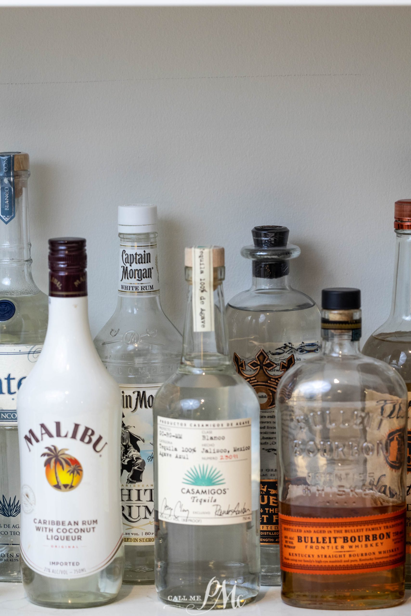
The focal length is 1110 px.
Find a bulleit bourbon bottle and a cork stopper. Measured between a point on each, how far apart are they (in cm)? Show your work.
Bulleit bourbon bottle: at (342, 471), depth ≈ 90.7 cm
Cork stopper: at (215, 255), depth ≈ 89.7 cm
Difference in the image plane ≈ 20.3 cm
Depth difference = 90.7 - 89.7 = 1.0 cm
Distance = √(difference in the image plane² + depth difference²) = √(20.3² + 1.0²) = 20.3 cm
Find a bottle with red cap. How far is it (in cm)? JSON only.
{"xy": [69, 452], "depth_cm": 89.9}
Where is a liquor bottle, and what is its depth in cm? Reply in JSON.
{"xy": [137, 377], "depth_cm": 98.3}
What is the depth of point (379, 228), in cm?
106.4
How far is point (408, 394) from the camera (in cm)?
94.4
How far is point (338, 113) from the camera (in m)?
1.045
